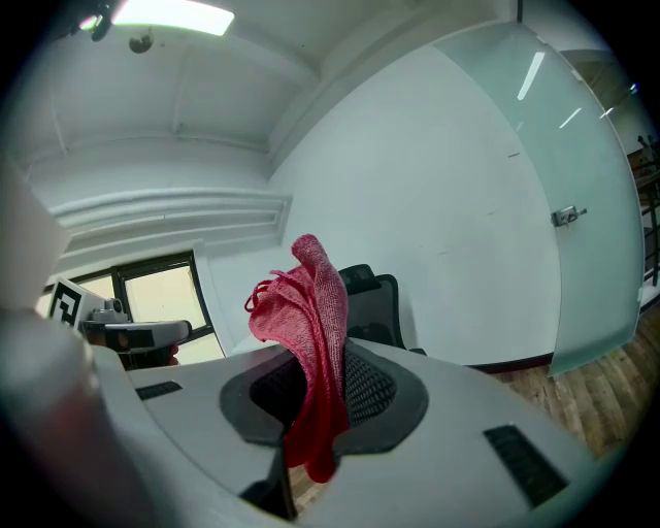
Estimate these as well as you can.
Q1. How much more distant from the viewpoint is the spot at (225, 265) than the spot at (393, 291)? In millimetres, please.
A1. Approx. 600 millimetres

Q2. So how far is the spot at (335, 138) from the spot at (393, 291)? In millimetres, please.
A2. Approx. 1409 millimetres

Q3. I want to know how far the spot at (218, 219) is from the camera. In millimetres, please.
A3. Approx. 1517 millimetres

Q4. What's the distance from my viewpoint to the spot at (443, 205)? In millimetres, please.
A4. Approx. 836 millimetres

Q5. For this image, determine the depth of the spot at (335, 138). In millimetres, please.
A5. Approx. 1230 millimetres

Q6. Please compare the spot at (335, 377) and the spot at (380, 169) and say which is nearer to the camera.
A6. The spot at (335, 377)

